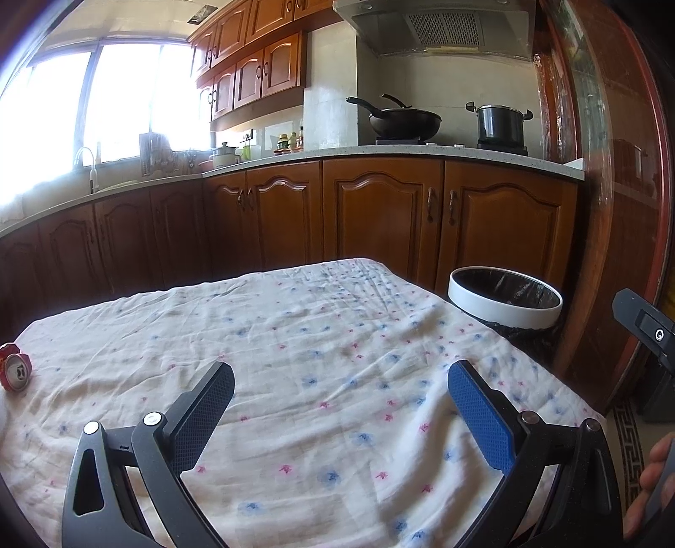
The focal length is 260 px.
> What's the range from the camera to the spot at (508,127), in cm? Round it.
Around 73 cm
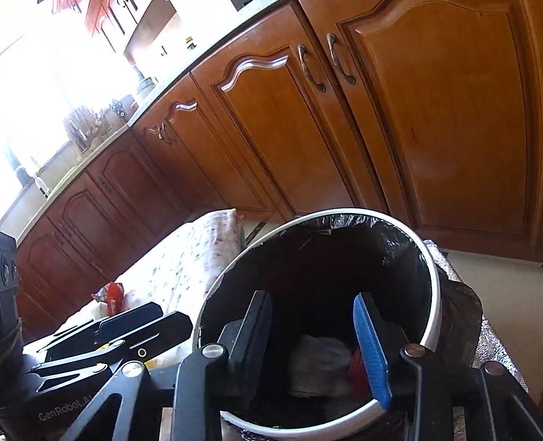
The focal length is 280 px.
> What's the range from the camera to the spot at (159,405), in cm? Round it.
Around 7 cm
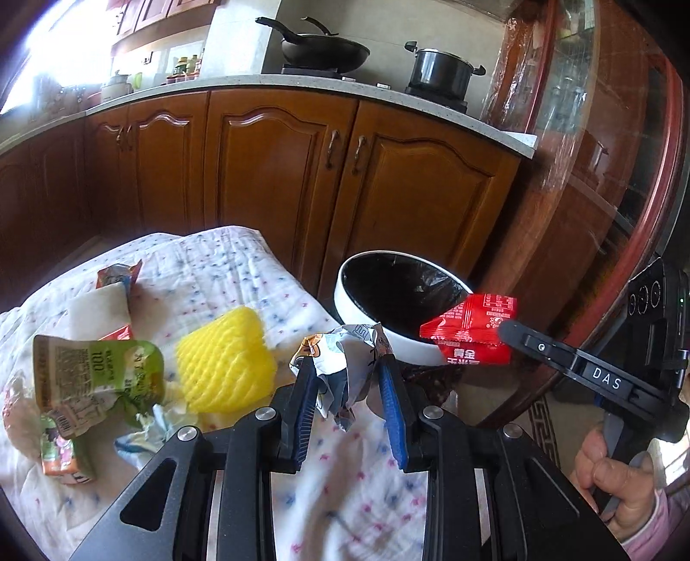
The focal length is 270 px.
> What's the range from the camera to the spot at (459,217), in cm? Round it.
Around 70 cm
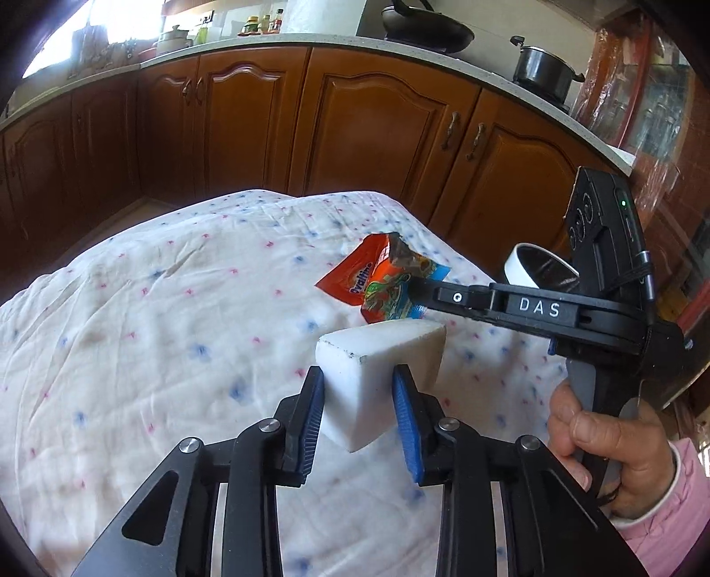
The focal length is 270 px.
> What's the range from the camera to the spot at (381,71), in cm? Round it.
Around 53 cm
